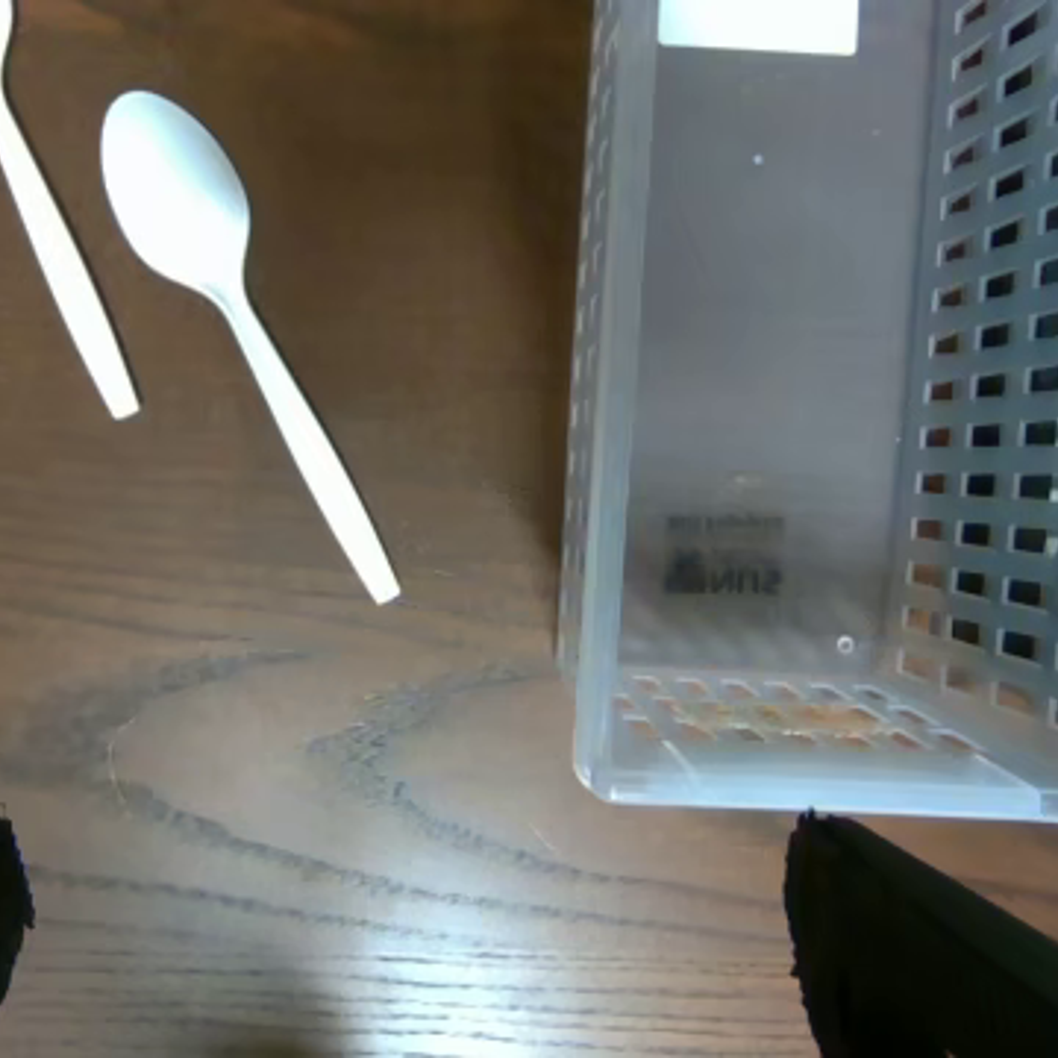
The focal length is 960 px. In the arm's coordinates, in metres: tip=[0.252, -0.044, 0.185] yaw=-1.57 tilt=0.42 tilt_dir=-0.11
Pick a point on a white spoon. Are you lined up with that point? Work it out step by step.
White spoon: pixel (174, 192)
Where the gripper would land: (362, 615)
Offset right in the image ≈ -0.056 m
Offset up in the image ≈ 0.125 m
Image right, in the arm's axes = (cos(yaw), sin(yaw)) = (cos(-1.57), sin(-1.57)) = (0.001, -1.000)
Image up, in the arm's axes = (-sin(yaw), cos(yaw)) = (1.000, 0.001)
Move = offset right · image right + offset up · image up = -0.056 · (0.001, -1.000) + 0.125 · (1.000, 0.001) = (0.125, 0.056) m
New position = tip + move = (0.252, -0.044) + (0.125, 0.056) = (0.377, 0.012) m
Distance to move = √(0.125² + 0.056²) = 0.137 m
Lined up (within 0.02 m)? 0.137 ≥ 0.02, so no
